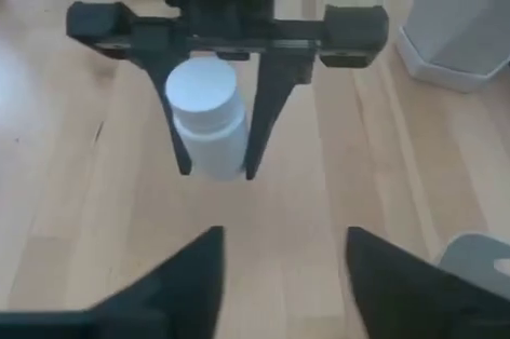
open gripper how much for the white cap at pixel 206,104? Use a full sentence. Measured across, the white cap at pixel 206,104 comes to 3.4 cm.
